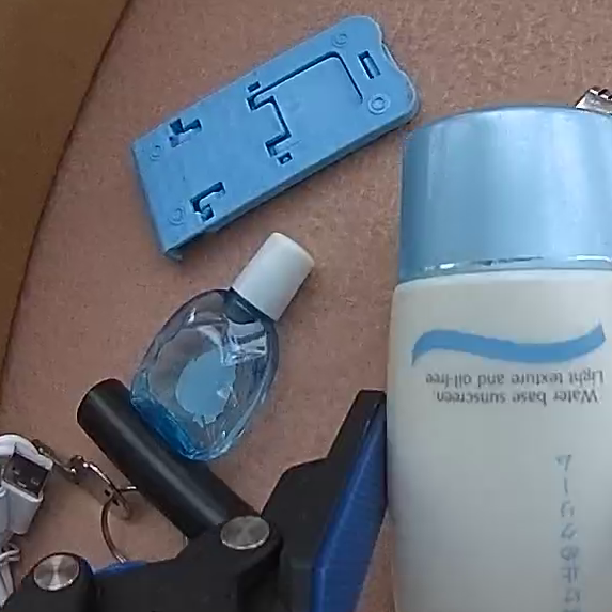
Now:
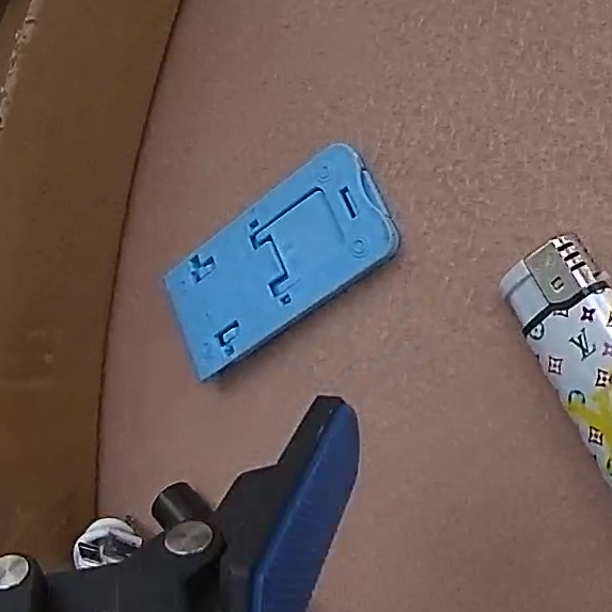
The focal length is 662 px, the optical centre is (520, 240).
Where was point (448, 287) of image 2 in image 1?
hidden
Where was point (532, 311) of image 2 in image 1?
moved
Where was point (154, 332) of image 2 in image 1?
[103, 215]
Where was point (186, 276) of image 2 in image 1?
[162, 140]
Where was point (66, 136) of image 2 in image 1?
out of view
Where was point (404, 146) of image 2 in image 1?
[426, 25]
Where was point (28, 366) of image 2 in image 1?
out of view
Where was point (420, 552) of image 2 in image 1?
hidden
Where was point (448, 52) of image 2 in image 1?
out of view
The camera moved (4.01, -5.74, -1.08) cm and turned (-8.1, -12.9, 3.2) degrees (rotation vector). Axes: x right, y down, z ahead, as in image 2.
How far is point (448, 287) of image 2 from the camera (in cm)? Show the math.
Match in image 1: hidden, so can't triangulate
Estimated depth ≈ 16.7 cm
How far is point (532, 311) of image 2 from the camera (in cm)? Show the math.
Match in image 1: it moved, so can't triangulate
Estimated depth ≈ 14.8 cm
